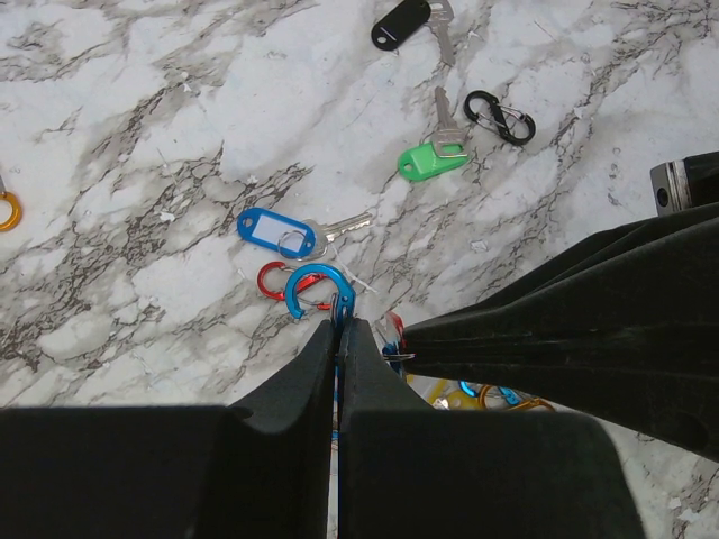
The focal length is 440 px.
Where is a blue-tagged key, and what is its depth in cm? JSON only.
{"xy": [283, 235], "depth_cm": 26.2}
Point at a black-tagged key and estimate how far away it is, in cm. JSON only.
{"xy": [406, 19], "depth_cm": 29.9}
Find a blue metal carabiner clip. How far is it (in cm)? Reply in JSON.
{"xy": [343, 308], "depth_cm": 14.5}
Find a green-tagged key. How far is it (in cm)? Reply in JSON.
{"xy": [418, 163], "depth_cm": 28.1}
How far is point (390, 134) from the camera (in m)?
0.286
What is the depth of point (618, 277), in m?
0.092
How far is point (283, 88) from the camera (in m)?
0.285
